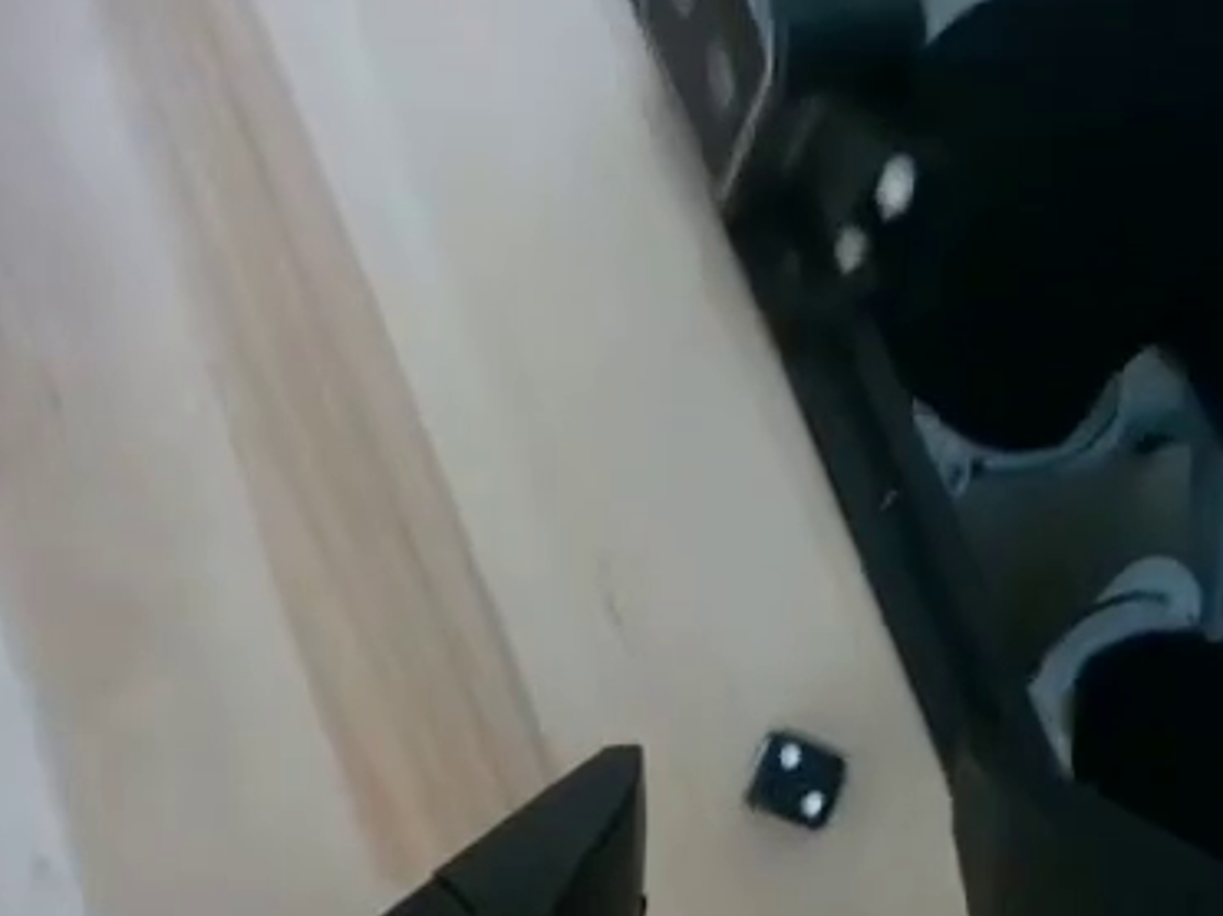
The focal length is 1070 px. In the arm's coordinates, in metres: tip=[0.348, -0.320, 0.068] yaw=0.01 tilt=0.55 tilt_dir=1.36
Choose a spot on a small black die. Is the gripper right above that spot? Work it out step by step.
Small black die: at (802, 769)
Where the gripper would land: (717, 789)
Gap right in the picture ~ 0.013 m
Gap up in the picture ~ 0.003 m
Picture right, in the arm's axes = (cos(yaw), sin(yaw)) = (cos(0.01), sin(0.01)) = (1.000, 0.010)
Picture up, in the arm's axes = (-sin(yaw), cos(yaw)) = (-0.010, 1.000)
Move = gap right * picture right + gap up * picture up = 0.013 * (1.000, 0.010) + 0.003 * (-0.010, 1.000) = (0.013, 0.003) m
New position = tip + move = (0.348, -0.320) + (0.013, 0.003) = (0.361, -0.317) m
Distance to move = sqrt(0.013**2 + 0.003**2) = 0.013 m
Lined up (within 0.02 m)? 0.013 < 0.02, so yes
